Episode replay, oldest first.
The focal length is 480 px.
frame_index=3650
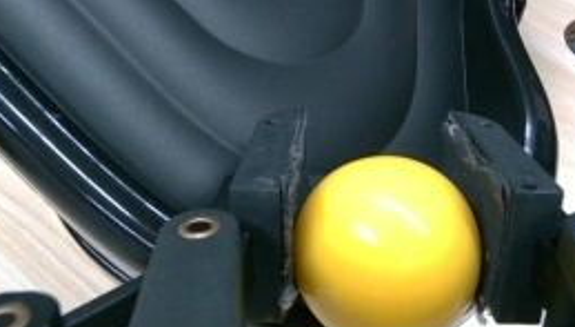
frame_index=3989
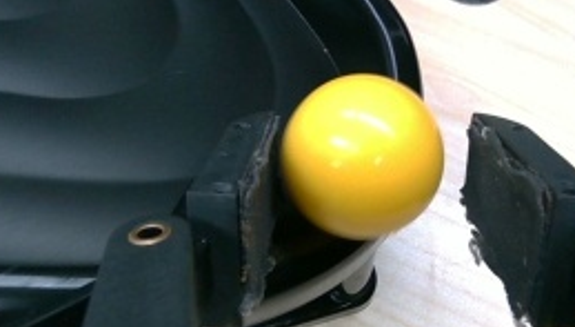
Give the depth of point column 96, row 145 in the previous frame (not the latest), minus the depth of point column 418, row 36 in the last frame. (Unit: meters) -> -0.154
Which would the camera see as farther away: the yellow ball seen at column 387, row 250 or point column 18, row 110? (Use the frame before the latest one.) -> point column 18, row 110
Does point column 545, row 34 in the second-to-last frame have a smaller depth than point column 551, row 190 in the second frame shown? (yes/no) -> No
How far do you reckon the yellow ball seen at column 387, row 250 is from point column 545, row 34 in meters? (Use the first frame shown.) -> 0.280
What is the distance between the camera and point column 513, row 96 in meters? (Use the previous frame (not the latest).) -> 0.133
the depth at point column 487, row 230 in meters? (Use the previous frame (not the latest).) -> 0.077
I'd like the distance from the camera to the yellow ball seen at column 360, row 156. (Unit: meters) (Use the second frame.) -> 0.090
